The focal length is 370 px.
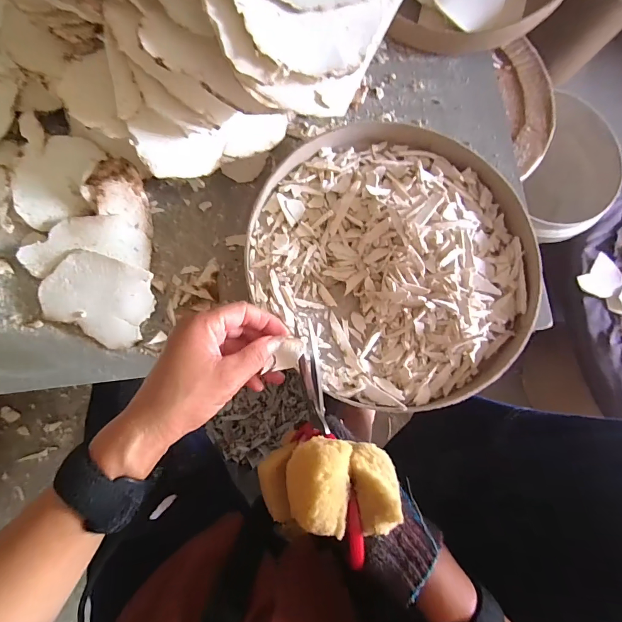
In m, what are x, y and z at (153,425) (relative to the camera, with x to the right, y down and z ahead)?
(-0.101, 0.074, 0.239)

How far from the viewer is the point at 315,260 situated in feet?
1.316

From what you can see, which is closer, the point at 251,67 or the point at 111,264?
the point at 251,67

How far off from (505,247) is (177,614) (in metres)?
0.475

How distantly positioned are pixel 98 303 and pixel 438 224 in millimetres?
354

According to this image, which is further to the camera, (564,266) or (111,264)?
(564,266)

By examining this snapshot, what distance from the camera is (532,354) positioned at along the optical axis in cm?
86.9

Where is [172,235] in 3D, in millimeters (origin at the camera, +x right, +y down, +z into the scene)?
(-151, -83, 407)

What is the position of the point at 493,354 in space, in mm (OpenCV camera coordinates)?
(195, 47, 397)

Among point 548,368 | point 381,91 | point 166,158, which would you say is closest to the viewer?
point 166,158

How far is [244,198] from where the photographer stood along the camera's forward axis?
1.378 feet

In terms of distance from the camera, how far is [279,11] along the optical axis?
0.873 ft

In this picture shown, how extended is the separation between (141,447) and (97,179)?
27.9 cm

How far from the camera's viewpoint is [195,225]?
411 mm

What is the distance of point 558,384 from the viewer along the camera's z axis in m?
0.790

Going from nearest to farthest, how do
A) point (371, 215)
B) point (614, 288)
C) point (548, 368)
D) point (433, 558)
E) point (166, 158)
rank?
point (433, 558) < point (166, 158) < point (371, 215) < point (614, 288) < point (548, 368)

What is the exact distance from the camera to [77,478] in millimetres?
225

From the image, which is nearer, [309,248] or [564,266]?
[309,248]

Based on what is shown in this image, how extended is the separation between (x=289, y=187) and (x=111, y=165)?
0.593 ft

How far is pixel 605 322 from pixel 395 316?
1.803ft

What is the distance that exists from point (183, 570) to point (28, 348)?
263 mm

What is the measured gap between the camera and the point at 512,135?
0.480 metres

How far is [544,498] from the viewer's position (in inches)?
14.07
